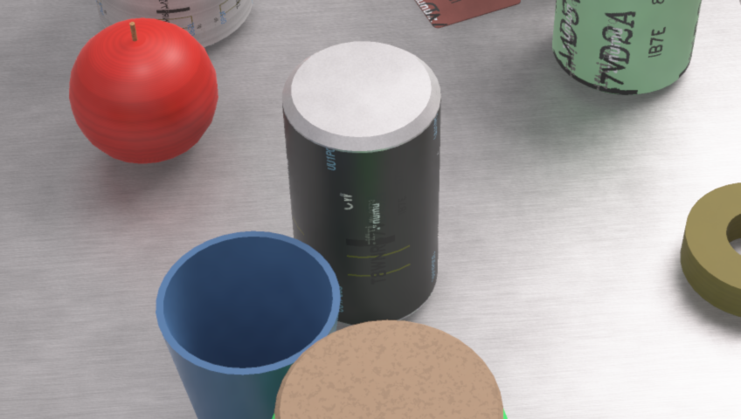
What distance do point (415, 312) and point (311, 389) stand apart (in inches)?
6.30

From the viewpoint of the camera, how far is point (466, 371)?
55.7cm

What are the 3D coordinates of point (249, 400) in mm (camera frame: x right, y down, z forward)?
(-47, 74, 595)

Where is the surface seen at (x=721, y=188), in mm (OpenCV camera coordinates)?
(168, -10, 729)

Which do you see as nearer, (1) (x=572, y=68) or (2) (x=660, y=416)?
(2) (x=660, y=416)

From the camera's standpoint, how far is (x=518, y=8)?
0.851 metres

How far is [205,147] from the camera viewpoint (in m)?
0.782

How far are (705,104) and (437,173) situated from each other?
206mm

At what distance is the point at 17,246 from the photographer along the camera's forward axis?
2.424 feet

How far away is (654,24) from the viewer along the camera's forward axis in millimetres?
760

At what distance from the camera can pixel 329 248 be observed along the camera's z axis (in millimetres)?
661

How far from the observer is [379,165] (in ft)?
2.031

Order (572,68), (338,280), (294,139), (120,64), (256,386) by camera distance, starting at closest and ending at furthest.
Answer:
1. (256,386)
2. (294,139)
3. (338,280)
4. (120,64)
5. (572,68)

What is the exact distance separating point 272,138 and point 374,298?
140 mm

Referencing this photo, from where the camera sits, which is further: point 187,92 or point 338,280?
point 187,92

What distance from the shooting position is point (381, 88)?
63.1 cm

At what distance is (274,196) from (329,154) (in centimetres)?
14.5
